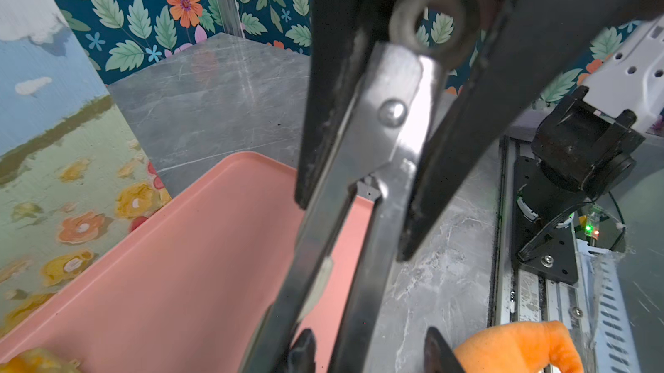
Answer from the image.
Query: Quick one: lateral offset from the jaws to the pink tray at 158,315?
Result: left: 198 millimeters
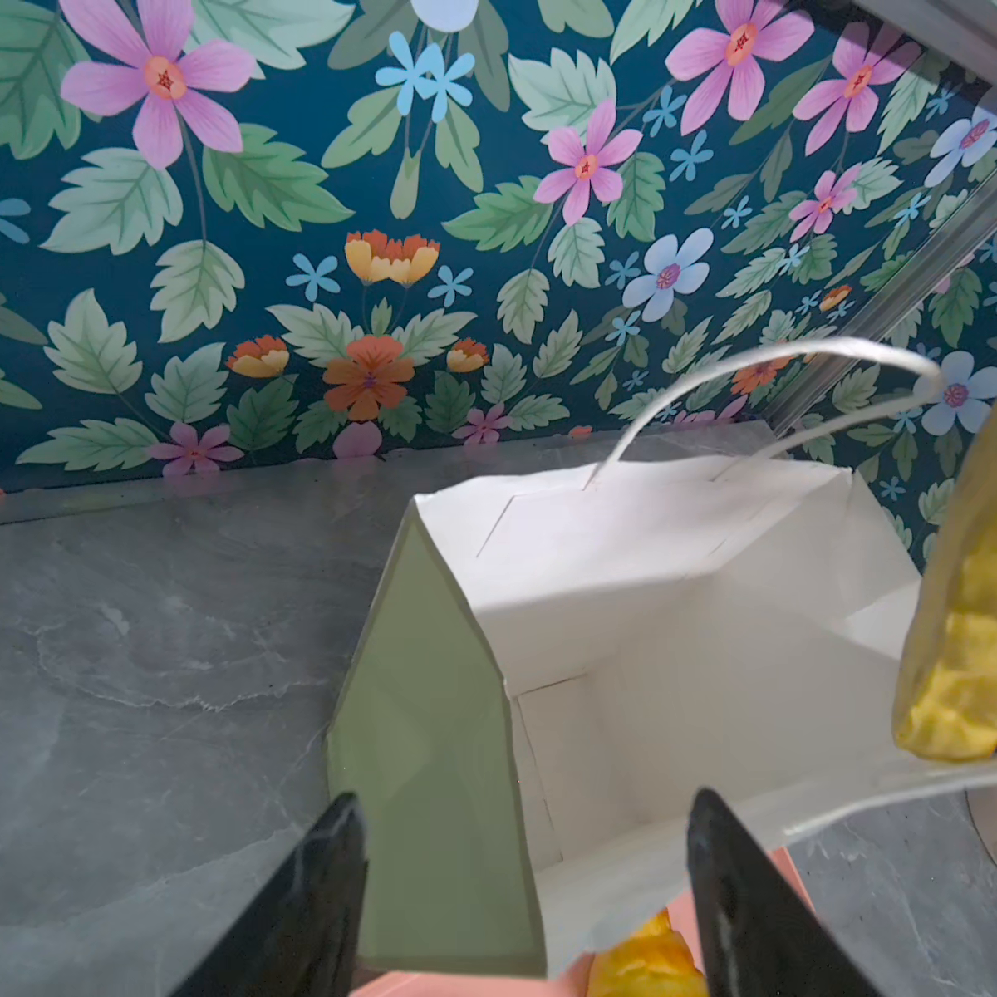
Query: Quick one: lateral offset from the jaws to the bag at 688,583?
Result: right: 92 millimeters
